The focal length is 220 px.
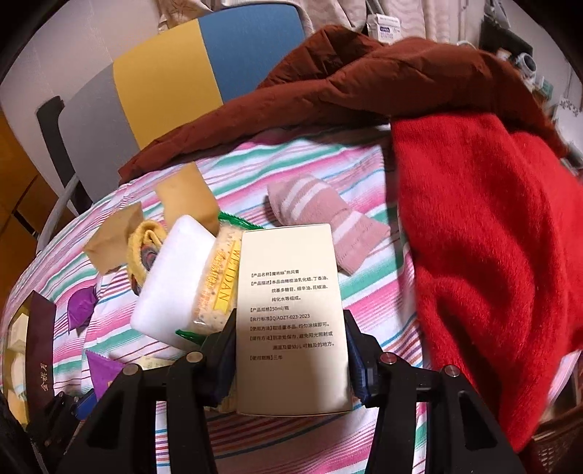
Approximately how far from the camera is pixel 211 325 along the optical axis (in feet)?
0.457

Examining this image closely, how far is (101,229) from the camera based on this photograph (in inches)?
7.48

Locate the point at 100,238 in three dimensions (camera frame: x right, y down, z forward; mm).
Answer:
(-208, -19, 179)

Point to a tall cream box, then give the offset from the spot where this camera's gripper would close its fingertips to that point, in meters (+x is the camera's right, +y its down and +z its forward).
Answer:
(289, 314), offset (-0.002, -0.011, -0.033)

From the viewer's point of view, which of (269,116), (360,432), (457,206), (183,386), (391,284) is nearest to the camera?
(183,386)

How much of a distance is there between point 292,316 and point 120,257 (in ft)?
0.695

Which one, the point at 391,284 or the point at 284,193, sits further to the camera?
the point at 284,193

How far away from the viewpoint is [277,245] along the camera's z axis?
0.115 meters

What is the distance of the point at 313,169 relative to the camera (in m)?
0.259

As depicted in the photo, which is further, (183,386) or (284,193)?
(284,193)

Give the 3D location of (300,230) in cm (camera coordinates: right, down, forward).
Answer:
(0.5, -1.4, 11.9)

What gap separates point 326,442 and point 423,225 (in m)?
0.170

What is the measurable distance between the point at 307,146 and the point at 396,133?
12.5cm

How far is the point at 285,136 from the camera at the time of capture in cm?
30.5

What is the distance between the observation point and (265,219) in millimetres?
224

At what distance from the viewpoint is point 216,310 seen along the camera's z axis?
143 millimetres

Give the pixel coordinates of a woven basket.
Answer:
(557, 445)

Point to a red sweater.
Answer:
[492, 237]

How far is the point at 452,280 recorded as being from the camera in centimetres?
11.8

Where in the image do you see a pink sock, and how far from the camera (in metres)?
(321, 214), 0.177 metres

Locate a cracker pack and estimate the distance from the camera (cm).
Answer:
(219,284), 15.0 cm

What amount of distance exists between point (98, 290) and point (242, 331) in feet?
0.792
